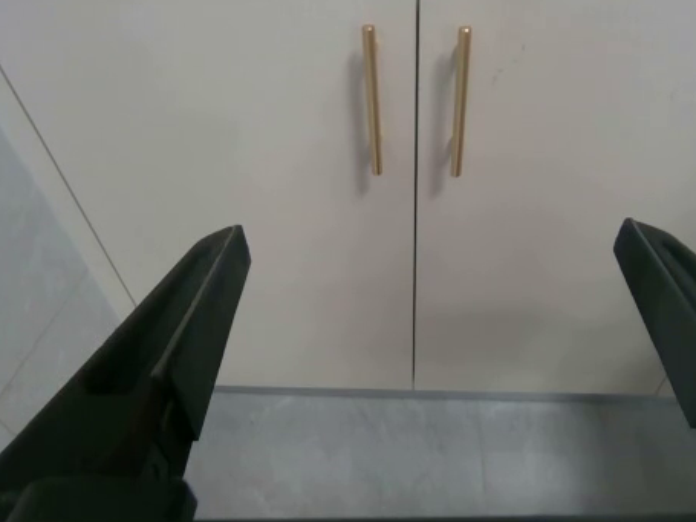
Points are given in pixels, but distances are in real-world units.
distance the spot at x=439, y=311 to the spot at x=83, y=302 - 457 mm.
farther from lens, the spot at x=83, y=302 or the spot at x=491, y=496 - The spot at x=491, y=496.
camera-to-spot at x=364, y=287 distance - 651 mm.
